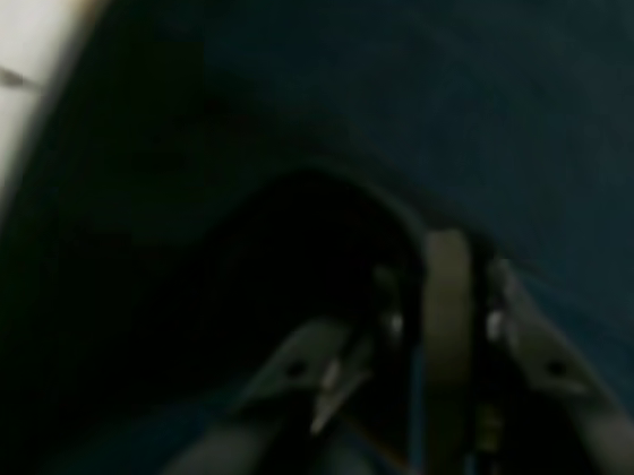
Prompt: Give me the depth of point (447, 131). (Unit: millimetres) Digits only.
Response: 186

Prompt: Give me the depth of point (77, 353). (Unit: millimetres) Digits only.
Response: 139

Prompt: Give me the depth of point (104, 169). (Unit: millimetres) Digits only.
Response: 145

Prompt: Give me the depth of point (122, 439). (Unit: millimetres) Digits only.
Response: 140

Prompt: Give me the depth of point (82, 153). (Unit: millimetres) Digits only.
Response: 146

